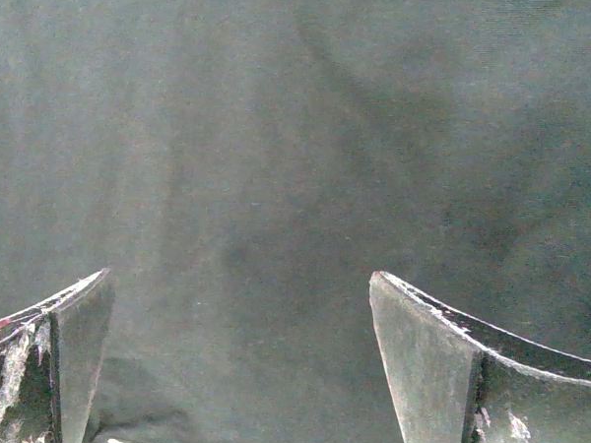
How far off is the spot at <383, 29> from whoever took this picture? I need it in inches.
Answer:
6 inches
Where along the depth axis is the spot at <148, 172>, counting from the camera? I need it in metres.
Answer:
0.22 metres
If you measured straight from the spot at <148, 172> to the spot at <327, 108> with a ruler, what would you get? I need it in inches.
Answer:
4 inches
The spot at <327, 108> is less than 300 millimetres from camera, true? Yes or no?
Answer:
yes
